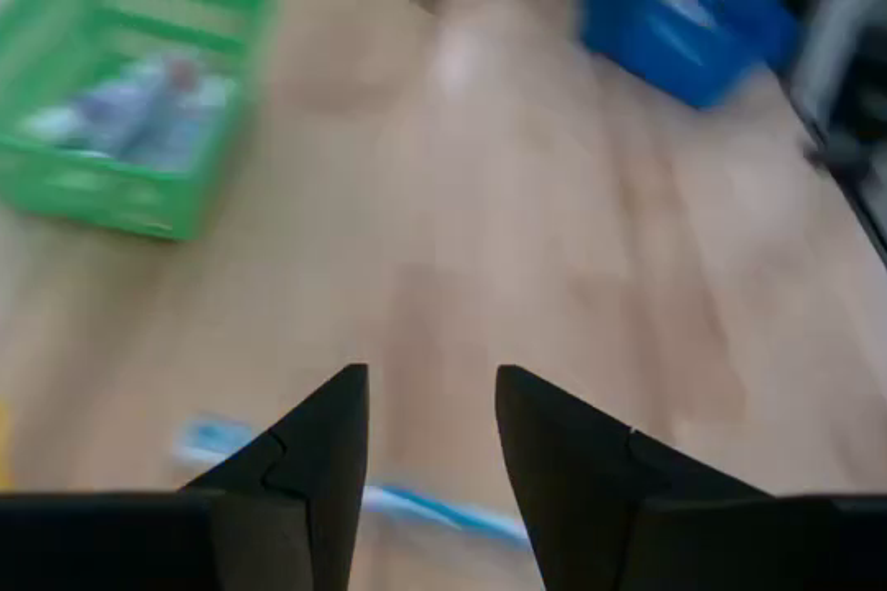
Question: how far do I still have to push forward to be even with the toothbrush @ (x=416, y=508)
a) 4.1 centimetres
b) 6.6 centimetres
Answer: b)

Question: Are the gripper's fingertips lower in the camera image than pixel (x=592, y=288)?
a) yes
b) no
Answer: a)

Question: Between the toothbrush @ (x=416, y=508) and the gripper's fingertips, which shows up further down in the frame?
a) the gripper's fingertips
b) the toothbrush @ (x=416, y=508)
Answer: b)

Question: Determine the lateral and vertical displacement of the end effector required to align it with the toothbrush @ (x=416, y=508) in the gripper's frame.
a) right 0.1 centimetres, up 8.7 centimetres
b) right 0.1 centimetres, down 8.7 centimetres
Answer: b)

